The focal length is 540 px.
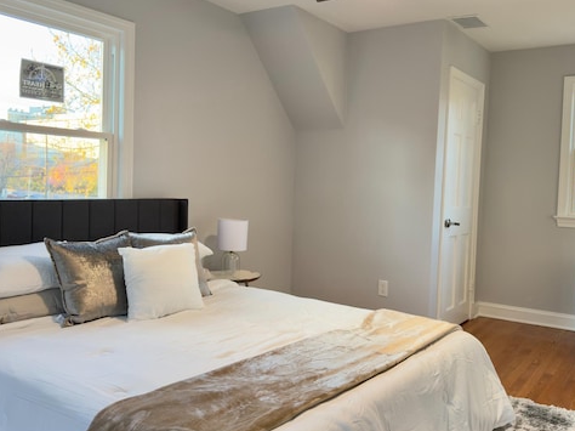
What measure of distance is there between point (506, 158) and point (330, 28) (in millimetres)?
2075

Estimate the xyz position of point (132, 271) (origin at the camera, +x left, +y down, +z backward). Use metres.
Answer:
(0.72, 0.26, -2.60)

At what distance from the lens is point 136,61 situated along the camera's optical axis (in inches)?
136

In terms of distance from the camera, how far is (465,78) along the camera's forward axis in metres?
4.42

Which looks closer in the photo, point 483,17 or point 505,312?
point 483,17

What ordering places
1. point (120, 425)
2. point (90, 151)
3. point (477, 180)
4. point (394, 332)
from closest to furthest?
1. point (120, 425)
2. point (394, 332)
3. point (90, 151)
4. point (477, 180)

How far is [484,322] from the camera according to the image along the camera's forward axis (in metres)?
4.90

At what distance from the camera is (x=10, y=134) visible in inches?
115

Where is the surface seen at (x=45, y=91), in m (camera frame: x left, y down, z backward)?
(1.33, -0.68, -3.06)

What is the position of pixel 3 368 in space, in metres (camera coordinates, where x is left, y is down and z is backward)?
(0.99, 0.53, -1.96)

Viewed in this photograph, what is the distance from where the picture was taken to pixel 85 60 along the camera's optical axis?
3.25 meters

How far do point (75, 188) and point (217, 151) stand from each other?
113 cm

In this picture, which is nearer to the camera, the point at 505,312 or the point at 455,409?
the point at 455,409

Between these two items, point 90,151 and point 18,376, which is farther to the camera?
point 90,151

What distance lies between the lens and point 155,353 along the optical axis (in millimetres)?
2087

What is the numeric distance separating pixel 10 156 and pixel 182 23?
4.81 feet

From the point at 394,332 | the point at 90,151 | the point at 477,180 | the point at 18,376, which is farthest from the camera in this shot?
the point at 477,180

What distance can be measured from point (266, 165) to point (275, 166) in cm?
13

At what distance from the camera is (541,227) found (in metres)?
4.81

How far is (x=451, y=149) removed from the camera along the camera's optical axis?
14.3 feet

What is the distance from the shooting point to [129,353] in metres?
2.07

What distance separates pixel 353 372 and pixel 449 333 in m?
0.75

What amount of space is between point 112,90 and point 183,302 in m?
1.47
